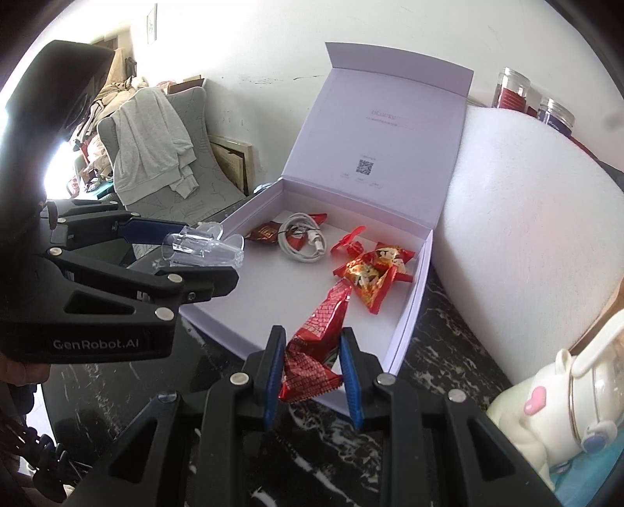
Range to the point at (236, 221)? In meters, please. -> About 0.289 meters from the camera.
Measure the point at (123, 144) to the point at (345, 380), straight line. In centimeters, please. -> My estimate is 95.4 centimeters.
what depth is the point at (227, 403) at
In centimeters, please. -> Somewhere near 6.3 centimeters.
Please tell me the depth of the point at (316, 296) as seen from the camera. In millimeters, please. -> It's roughly 270 millimeters from the lens.
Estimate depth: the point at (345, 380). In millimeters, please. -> It's 90 millimeters away.
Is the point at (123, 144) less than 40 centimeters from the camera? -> no
